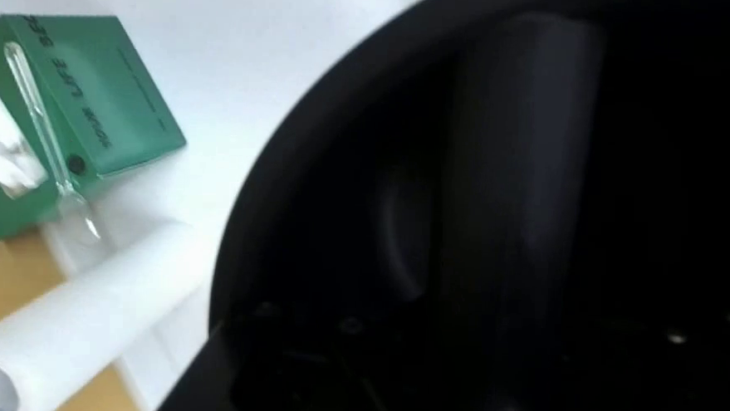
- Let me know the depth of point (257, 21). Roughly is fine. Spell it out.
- forty-seven centimetres
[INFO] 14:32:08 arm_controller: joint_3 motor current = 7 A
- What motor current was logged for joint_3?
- The logged motor current for joint_3 was 7 A.
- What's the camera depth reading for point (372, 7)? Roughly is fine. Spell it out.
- forty-five centimetres
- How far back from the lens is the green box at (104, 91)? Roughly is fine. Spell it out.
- forty-four centimetres
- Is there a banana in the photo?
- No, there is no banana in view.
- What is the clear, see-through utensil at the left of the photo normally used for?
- It is normally used for eating or serving food.
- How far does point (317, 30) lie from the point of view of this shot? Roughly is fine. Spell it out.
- forty-six centimetres
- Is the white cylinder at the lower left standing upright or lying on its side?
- Lying on its side.
